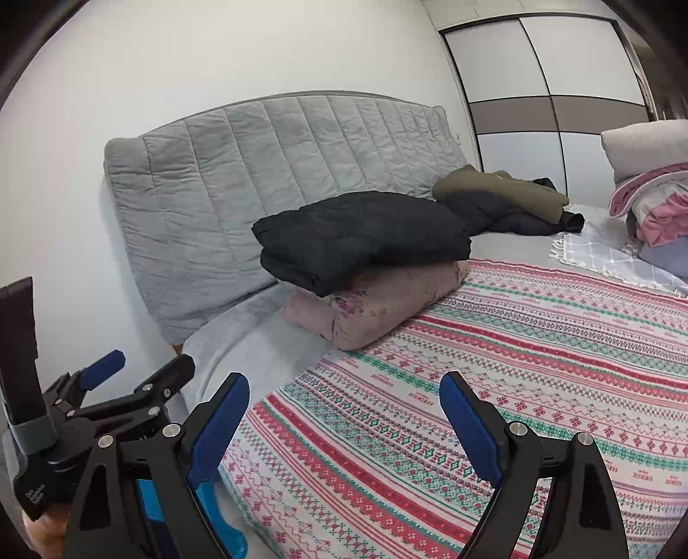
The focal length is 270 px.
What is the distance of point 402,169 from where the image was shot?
3.360 ft

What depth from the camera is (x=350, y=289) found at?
422mm

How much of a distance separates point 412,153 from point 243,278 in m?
0.934

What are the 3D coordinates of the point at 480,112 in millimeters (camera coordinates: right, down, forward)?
(1067, -1436, 1475)

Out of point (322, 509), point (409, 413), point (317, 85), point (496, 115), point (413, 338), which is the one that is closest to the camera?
point (322, 509)

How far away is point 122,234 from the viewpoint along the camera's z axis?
1.653 ft

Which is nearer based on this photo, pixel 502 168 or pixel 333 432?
pixel 333 432

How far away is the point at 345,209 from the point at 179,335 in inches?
21.79

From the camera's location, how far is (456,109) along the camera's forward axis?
1.409m

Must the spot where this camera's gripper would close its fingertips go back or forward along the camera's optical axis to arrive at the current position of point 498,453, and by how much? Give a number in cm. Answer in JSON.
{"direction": "back", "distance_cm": 6.7}

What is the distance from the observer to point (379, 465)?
0.267 metres

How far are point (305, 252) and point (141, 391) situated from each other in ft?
1.065

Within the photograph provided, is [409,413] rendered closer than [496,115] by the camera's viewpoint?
Yes

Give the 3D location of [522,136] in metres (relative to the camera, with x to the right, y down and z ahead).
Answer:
(1.335, -1.200, 1.353)

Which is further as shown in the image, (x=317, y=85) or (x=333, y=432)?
(x=317, y=85)

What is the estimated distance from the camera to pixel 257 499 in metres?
0.246

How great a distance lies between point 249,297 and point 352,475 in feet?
1.897

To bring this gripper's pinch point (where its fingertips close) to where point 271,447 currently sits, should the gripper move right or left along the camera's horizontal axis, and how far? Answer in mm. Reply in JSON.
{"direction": "left", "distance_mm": 101}

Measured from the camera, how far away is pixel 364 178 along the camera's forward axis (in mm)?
914

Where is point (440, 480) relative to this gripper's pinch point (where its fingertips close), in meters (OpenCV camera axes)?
(0.106, 0.164, 0.096)

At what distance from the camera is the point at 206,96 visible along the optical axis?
0.603 m

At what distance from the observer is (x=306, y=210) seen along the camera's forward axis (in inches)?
19.44

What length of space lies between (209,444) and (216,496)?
32.4cm

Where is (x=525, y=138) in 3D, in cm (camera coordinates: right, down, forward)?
(135.4, -118.1, 134.5)

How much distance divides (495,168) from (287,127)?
1706mm

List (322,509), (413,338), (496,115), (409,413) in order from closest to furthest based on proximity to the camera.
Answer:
(322,509) < (409,413) < (413,338) < (496,115)

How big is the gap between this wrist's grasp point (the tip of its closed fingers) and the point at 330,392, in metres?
0.291
